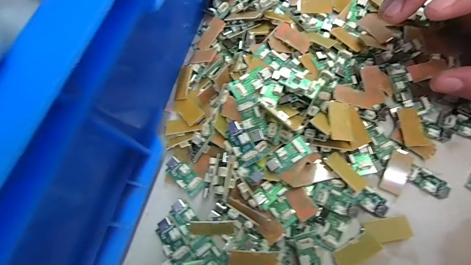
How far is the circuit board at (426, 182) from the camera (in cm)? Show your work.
Edge pixels: (411, 171), (448, 195)
True span ≈ 3.2 cm
Apparent span = √((448 − 411)² + (195 − 171)²) = 44 px
Focal length ≈ 230 px
Depth = focal length × true span / apparent span = 230 × 3.2 / 44 = 16.7 cm
